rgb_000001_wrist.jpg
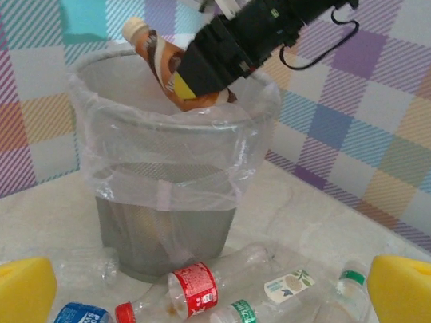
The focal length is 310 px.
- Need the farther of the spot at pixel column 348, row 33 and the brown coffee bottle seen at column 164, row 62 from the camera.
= spot at pixel column 348, row 33
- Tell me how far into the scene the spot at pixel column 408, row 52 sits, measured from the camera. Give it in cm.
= 58.8
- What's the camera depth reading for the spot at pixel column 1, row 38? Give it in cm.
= 46.2
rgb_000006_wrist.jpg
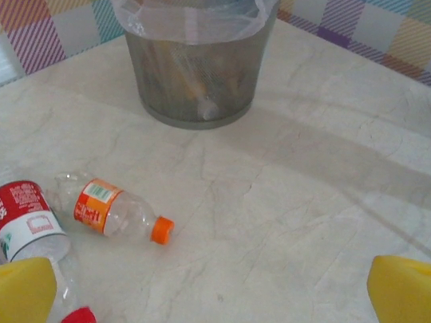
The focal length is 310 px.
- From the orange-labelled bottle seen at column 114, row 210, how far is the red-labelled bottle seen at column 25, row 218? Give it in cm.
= 9.3
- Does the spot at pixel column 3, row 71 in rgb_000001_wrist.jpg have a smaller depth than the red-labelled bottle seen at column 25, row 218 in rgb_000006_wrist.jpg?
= No
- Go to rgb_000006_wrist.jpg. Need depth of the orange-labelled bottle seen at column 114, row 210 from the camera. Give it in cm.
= 35.7
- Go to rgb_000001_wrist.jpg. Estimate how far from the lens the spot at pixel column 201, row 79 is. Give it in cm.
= 32.3
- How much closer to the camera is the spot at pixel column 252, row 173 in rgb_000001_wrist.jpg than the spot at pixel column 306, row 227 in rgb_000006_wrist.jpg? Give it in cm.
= 7.2
